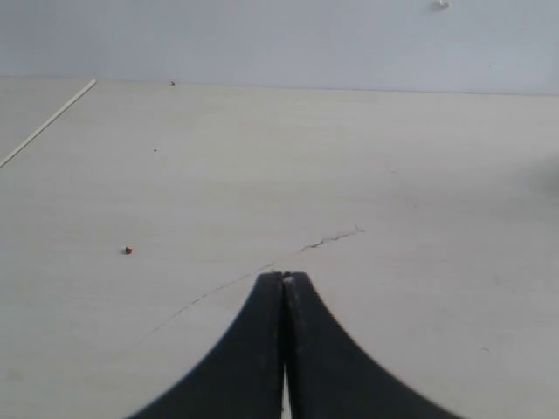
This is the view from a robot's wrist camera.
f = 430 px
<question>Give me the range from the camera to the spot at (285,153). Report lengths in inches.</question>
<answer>20.0 in.</answer>
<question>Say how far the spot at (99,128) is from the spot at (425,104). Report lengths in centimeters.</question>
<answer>44.8 cm.</answer>
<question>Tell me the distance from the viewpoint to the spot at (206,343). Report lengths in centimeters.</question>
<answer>29.9 cm.</answer>
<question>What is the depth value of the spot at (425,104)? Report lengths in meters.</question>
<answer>0.619 m.</answer>
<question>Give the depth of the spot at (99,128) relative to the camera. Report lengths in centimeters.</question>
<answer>55.4 cm.</answer>
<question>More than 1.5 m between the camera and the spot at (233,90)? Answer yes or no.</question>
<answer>No.</answer>
